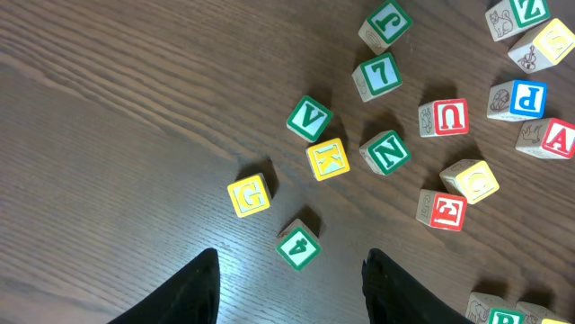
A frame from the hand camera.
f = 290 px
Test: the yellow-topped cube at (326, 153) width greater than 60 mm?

No.

